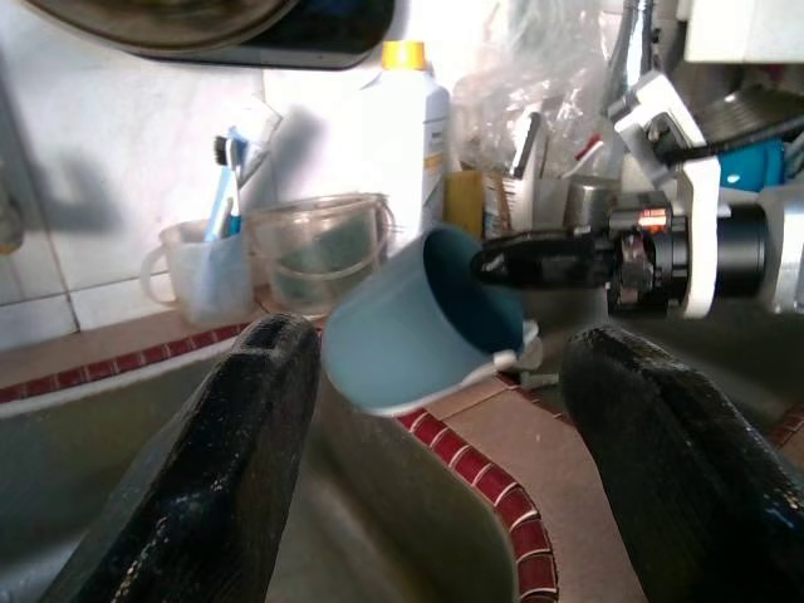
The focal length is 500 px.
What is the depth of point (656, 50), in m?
0.45
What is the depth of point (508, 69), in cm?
51.7
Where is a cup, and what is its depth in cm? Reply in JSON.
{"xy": [210, 273], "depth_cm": 42.0}
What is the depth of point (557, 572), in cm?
23.2
